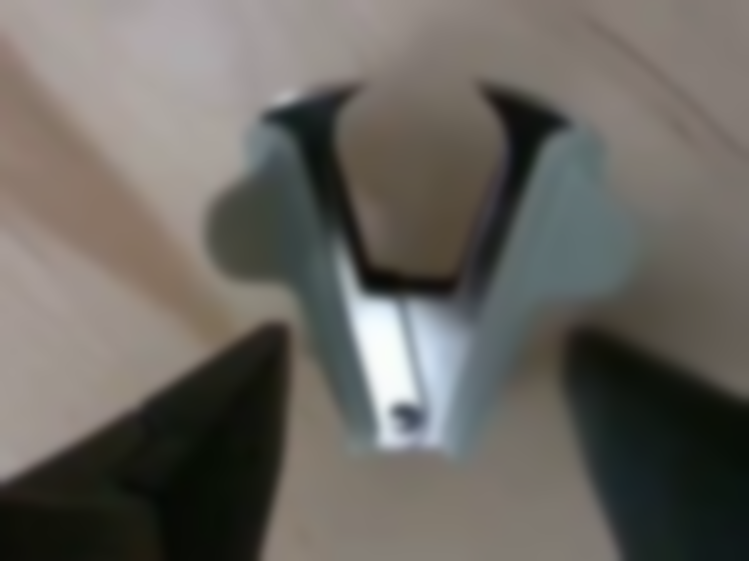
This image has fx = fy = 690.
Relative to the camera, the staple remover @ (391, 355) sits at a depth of 10.1 centimeters.
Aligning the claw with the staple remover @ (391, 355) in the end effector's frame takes 0.7 centimeters left and 0.6 centimeters up.
